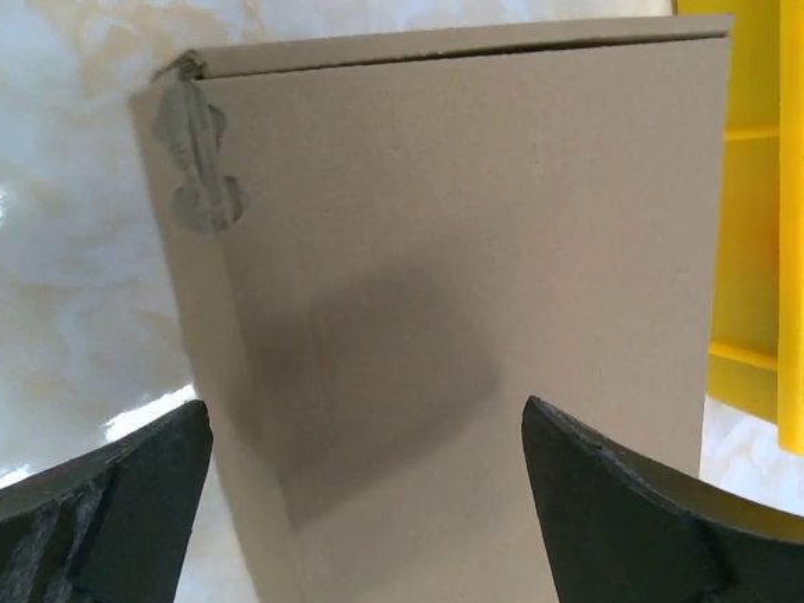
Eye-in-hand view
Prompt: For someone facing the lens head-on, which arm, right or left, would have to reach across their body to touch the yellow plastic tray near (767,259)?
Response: Right.

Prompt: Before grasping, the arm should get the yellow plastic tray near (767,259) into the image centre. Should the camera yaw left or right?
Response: Right.

